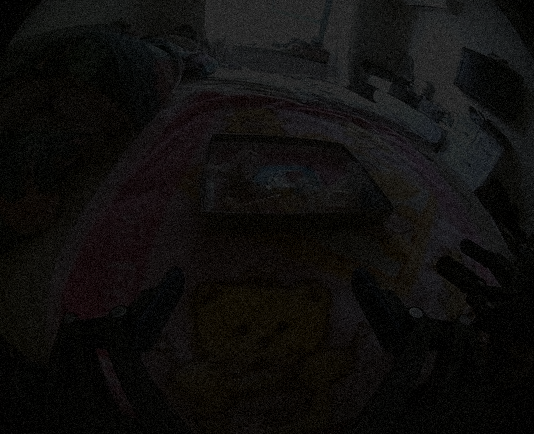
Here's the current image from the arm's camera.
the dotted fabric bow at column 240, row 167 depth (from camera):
311 mm
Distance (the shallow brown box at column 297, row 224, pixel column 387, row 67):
3382 mm
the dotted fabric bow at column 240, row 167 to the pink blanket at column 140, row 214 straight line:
170 mm
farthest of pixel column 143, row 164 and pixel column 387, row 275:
pixel column 143, row 164
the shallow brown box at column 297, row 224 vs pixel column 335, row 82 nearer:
the shallow brown box at column 297, row 224
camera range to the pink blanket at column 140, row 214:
265 mm
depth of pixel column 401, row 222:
340 mm
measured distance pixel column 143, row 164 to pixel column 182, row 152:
87 mm
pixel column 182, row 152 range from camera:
394 mm
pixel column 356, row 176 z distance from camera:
299 mm
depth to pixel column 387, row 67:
2116 mm
